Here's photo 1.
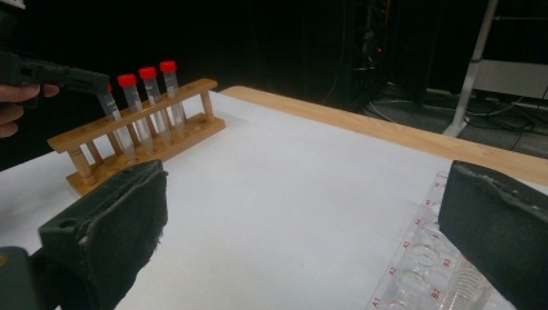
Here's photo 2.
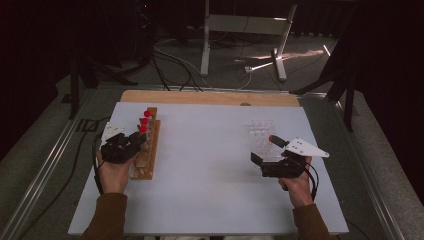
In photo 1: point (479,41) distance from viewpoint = 1.29 meters.
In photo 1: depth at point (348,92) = 1.62 meters.
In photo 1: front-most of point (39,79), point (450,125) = Point (39,79).
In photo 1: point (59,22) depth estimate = 0.90 meters.
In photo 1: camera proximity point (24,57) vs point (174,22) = Point (24,57).
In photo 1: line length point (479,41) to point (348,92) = 0.64 meters.
